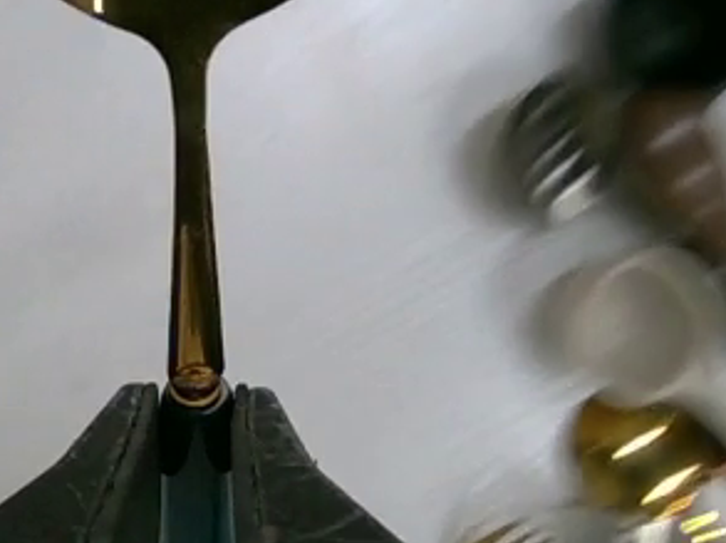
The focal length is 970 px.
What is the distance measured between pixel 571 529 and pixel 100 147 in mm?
204

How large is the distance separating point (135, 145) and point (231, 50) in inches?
1.69

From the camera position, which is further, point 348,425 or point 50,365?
point 348,425

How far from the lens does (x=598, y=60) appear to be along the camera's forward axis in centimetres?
33.0

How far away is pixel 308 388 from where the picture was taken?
1.054 feet

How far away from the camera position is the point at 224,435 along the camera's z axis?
0.13 m

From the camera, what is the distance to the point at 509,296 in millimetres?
333

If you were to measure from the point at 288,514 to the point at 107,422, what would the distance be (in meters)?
0.04

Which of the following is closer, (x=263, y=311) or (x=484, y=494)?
(x=263, y=311)

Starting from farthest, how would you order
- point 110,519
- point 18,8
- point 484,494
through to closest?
point 484,494 > point 18,8 > point 110,519

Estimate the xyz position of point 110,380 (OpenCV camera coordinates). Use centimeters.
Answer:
(-8.2, 3.5, 30.8)

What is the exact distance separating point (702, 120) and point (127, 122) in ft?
0.58

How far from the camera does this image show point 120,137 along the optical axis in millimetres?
302

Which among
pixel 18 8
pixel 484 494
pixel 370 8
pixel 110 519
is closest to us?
pixel 110 519

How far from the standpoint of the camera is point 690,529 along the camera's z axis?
348 mm

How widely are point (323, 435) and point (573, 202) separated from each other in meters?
0.11

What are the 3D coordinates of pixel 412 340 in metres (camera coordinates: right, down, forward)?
(0.016, 0.023, 0.327)

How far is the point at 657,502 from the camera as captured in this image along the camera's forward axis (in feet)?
1.12

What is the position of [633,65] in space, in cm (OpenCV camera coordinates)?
(8.1, -6.2, 31.0)

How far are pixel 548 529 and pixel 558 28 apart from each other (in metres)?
0.17

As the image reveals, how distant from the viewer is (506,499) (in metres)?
0.34

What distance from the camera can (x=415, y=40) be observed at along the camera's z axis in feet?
1.05

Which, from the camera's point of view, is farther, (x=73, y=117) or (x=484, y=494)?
(x=484, y=494)
